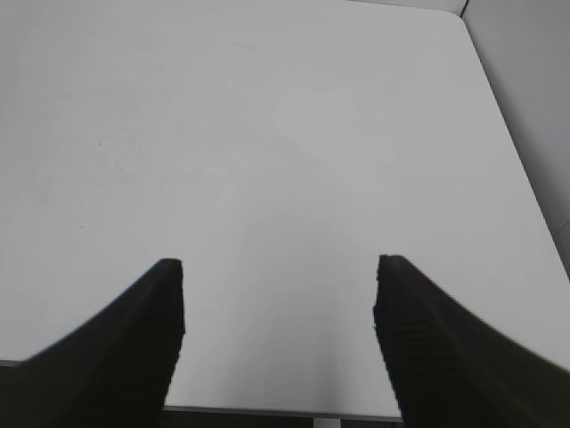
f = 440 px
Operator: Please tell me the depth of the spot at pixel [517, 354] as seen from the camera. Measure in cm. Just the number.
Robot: 7.5
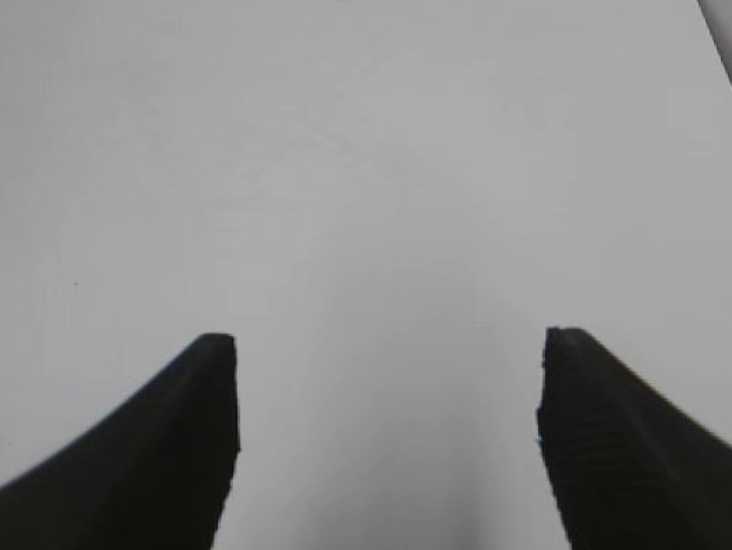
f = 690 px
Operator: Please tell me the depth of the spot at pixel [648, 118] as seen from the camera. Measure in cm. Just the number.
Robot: 51.2
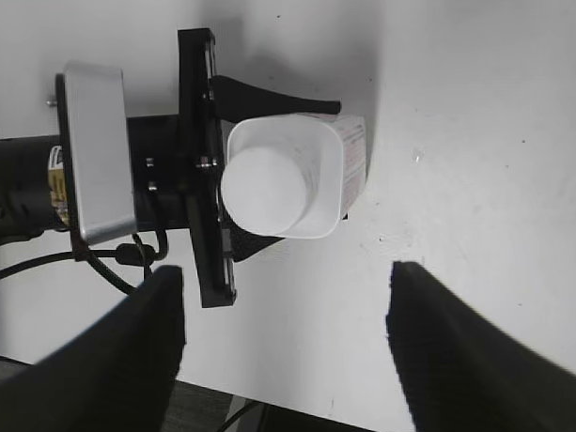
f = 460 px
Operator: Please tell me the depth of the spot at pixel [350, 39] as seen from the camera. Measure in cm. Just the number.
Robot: 28.2
